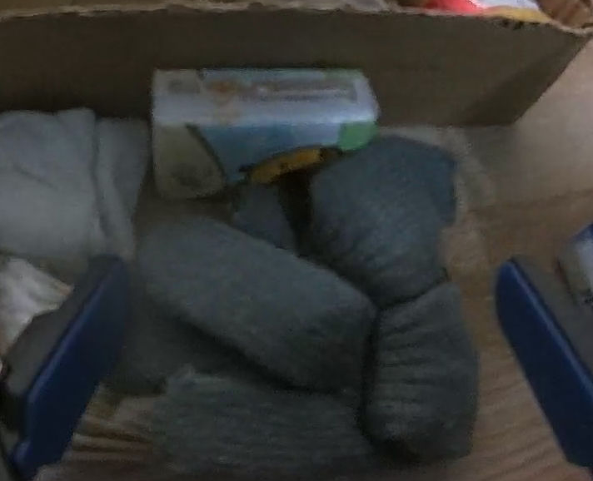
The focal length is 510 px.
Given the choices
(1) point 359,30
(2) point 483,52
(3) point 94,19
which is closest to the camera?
(3) point 94,19

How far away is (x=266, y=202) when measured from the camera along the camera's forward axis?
0.15m

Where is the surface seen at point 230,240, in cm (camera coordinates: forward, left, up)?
(12.6, 1.6, 0.0)

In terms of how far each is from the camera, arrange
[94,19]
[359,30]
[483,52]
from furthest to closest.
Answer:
1. [483,52]
2. [359,30]
3. [94,19]

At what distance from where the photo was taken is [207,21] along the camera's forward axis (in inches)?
4.84

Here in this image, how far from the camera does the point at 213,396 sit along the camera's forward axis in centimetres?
11.0

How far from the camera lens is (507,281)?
108 mm

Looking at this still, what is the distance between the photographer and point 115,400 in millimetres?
119

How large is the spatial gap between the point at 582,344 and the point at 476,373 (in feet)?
0.19

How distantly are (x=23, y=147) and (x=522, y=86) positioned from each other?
0.18 metres

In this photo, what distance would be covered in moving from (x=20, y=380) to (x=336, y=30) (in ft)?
0.39

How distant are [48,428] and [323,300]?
2.80 inches

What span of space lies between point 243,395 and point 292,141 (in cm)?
7.3

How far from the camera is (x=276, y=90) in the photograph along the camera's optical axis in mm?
142

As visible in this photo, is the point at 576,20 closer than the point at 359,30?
No

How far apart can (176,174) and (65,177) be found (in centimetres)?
3.4

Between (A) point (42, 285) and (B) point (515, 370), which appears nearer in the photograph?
(A) point (42, 285)

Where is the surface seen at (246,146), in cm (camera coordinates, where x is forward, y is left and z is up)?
(14.3, 1.4, 2.7)

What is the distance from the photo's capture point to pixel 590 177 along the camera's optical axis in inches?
8.44

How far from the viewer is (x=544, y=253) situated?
192 millimetres

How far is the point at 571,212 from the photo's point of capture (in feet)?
0.67

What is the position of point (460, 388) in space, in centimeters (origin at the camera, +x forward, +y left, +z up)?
(13.0, -4.3, -4.1)

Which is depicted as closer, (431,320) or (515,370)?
(431,320)
